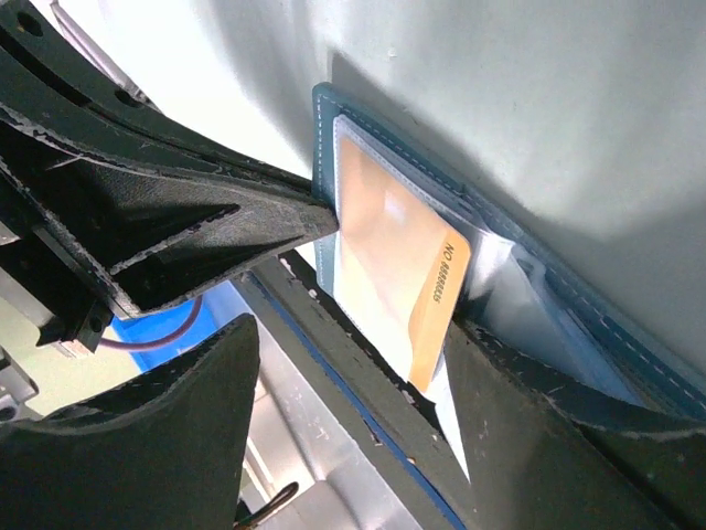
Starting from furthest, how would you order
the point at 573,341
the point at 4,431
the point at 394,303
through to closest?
1. the point at 394,303
2. the point at 573,341
3. the point at 4,431

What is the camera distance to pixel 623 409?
0.07 metres

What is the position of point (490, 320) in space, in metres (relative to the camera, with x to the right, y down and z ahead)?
(0.036, 0.015, 0.125)

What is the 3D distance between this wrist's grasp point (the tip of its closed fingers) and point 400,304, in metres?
0.02

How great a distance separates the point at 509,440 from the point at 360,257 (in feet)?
0.30

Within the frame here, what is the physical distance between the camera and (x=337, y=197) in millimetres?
160

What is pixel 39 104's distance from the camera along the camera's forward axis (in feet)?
0.43

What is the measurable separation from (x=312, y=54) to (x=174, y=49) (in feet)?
0.48

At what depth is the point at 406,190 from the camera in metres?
0.12

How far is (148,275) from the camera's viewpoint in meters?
0.18

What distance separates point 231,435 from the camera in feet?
0.34

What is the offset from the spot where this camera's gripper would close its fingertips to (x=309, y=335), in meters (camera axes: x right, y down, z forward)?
(-0.027, 0.026, 0.145)

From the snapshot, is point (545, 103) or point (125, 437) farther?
point (545, 103)

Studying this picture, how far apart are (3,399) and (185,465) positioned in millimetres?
893

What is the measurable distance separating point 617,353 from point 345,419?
23.4 centimetres

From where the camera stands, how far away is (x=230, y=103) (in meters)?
0.23

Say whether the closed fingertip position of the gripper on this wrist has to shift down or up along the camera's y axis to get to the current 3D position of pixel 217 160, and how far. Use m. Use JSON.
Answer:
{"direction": "up", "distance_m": 0.053}

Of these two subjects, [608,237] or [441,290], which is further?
[441,290]

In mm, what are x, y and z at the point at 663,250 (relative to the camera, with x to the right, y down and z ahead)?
(55, -3, 84)

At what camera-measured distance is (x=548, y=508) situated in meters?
0.07

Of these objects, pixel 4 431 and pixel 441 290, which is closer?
pixel 4 431

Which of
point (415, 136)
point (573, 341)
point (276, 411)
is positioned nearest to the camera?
point (573, 341)

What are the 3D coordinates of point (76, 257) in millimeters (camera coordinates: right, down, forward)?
(-89, -2, 153)

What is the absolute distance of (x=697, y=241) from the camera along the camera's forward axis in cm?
7.8

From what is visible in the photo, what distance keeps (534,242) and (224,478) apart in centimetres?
8.4

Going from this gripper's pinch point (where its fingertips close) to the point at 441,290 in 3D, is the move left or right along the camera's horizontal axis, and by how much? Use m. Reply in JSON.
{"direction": "right", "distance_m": 0.024}
